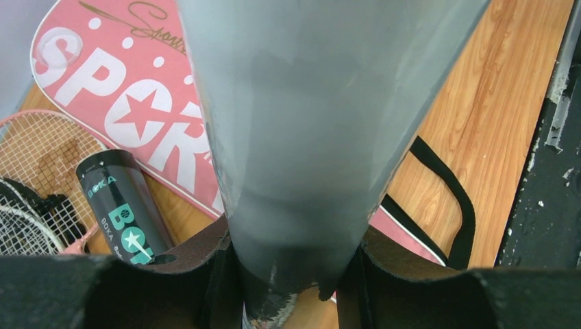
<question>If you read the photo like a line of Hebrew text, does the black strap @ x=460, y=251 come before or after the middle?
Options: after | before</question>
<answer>before</answer>
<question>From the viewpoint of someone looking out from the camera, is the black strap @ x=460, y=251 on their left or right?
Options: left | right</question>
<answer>right</answer>
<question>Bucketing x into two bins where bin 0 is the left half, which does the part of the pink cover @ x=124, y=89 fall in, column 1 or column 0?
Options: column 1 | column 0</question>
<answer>column 0</answer>
